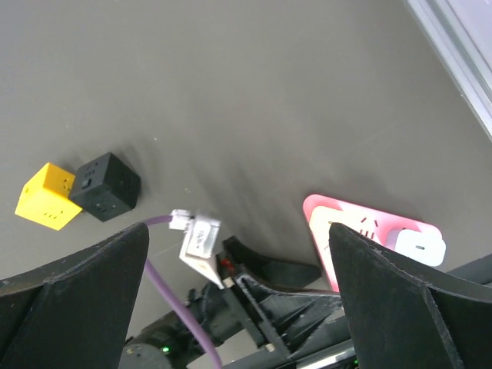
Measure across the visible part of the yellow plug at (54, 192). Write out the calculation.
Physical size ≈ 7.8 cm
Endpoints: (42, 224), (63, 170)
Size in the image = √((63 - 42)² + (224 - 170)²) = 58 px
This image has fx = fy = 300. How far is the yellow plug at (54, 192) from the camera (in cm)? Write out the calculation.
Distance = focal length · physical size / size in the image = 300 · 7.8 / 58 = 40.3 cm
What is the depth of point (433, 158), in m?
0.347
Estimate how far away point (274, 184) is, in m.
0.391
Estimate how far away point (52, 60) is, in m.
0.458
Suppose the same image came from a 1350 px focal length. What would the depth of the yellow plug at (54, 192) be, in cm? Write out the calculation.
Distance = focal length · physical size / size in the image = 1350 · 7.8 / 58 = 181.6 cm
